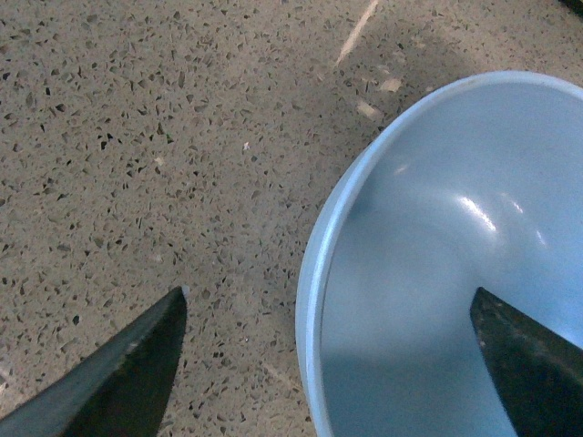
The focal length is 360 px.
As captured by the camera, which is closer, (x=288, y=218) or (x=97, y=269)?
(x=97, y=269)

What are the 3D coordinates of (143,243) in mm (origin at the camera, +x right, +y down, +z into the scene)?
(-48, 6, 118)

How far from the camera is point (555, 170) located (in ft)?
0.42

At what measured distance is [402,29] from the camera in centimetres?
15.7

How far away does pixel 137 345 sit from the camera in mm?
74

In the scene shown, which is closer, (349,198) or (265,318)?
(349,198)

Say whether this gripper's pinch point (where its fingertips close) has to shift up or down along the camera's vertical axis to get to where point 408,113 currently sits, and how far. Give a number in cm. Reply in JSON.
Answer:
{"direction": "up", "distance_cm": 4.7}

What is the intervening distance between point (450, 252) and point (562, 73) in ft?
0.39

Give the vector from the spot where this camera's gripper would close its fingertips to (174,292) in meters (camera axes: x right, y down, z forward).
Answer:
(-0.039, -0.004, -0.008)

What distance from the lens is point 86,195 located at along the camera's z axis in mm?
114

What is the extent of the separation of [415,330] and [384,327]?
0.01 metres

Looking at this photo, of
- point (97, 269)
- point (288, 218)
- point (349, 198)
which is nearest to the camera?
point (349, 198)

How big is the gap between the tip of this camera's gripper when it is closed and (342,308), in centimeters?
3.3

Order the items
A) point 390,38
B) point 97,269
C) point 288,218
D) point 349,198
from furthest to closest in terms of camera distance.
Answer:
point 390,38 > point 288,218 > point 97,269 > point 349,198

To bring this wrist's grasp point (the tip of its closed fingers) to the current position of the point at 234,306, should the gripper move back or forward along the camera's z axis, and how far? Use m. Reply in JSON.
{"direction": "forward", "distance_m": 0.025}

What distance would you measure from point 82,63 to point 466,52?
158 mm

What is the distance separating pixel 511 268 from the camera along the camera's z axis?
14.8 centimetres

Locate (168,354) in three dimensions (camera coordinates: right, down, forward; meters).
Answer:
(-0.029, 0.031, 0.086)

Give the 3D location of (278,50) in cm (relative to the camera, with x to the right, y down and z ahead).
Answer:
(-0.5, -6.6, 13.8)

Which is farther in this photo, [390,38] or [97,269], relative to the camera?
[390,38]

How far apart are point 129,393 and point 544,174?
0.488 ft

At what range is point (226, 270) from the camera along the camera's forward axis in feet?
0.41

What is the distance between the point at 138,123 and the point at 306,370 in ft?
0.31

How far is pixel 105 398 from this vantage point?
6.3cm

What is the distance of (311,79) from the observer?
141 millimetres

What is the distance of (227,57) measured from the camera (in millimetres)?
132

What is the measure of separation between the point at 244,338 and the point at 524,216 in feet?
0.39
